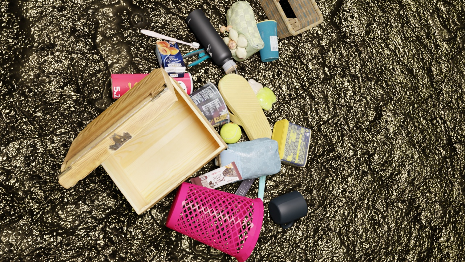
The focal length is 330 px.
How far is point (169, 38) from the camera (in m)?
1.014
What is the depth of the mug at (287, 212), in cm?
105.6
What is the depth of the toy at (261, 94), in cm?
108.6
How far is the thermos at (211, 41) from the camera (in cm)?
102.6
